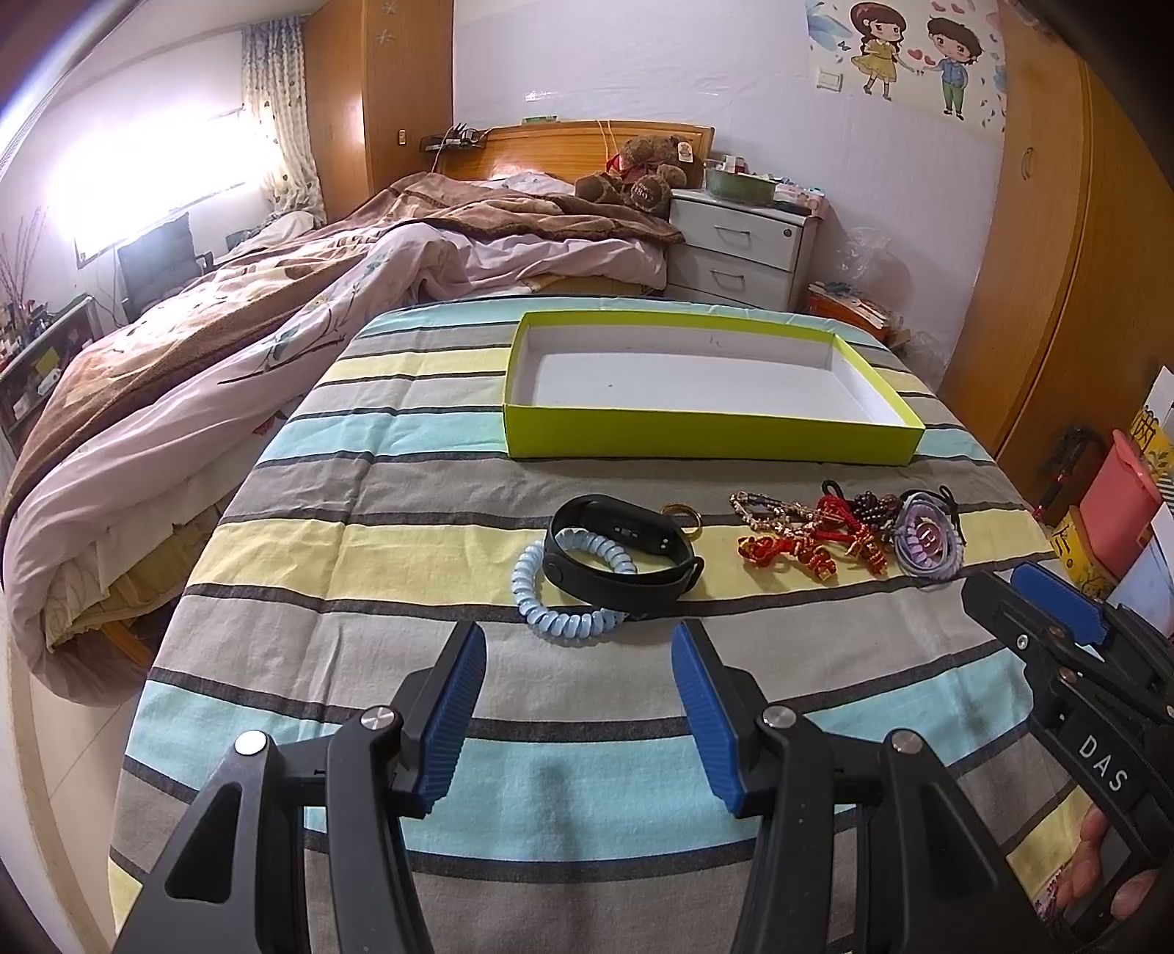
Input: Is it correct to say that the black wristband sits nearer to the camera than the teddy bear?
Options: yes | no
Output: yes
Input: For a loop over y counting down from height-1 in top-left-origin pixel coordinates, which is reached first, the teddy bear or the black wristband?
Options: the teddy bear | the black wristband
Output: the black wristband
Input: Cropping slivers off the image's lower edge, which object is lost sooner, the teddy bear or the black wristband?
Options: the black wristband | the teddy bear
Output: the black wristband
